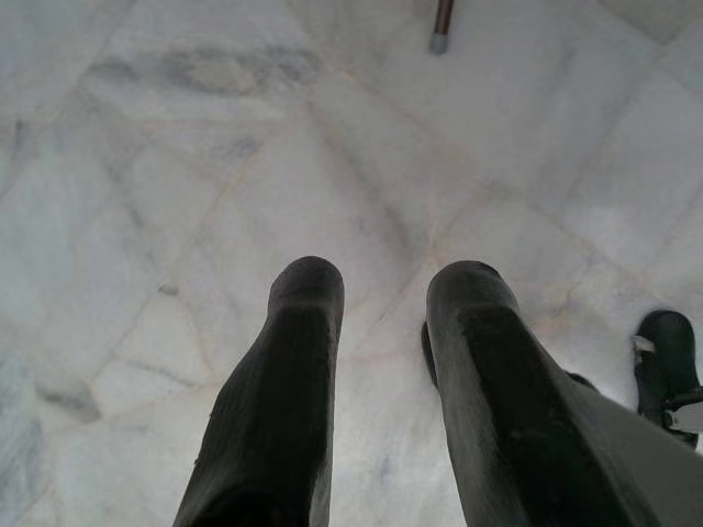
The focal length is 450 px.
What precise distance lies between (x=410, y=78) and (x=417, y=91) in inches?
0.87

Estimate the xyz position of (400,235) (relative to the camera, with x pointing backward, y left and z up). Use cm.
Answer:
(-62.2, -6.2, 4.2)

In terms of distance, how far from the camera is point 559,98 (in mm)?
605

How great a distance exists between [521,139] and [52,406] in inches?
31.16

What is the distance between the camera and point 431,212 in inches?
24.32

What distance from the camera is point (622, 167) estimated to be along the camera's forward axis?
23.53 inches

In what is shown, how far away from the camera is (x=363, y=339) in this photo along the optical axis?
62.4 cm

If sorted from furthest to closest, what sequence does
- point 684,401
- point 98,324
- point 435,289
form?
point 98,324 → point 684,401 → point 435,289

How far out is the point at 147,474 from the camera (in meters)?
0.652

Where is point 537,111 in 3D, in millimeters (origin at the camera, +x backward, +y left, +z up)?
(-607, -250, 212)

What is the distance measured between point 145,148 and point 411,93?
402 millimetres

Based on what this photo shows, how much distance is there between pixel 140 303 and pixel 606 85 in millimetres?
732

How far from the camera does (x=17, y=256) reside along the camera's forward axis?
2.246ft

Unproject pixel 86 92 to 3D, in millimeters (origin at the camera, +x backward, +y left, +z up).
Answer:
(-681, 417, 269)

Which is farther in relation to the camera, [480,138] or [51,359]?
[51,359]

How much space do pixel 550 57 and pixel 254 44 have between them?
1.384 ft

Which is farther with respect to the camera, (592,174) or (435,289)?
(592,174)

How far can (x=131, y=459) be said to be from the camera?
65.5cm

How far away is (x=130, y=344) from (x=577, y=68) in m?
0.750

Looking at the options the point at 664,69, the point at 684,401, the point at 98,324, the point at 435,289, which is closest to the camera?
the point at 435,289

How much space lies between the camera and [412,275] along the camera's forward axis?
2.033 ft

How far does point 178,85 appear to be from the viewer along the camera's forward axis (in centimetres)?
66.2

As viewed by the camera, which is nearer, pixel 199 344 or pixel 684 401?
pixel 684 401
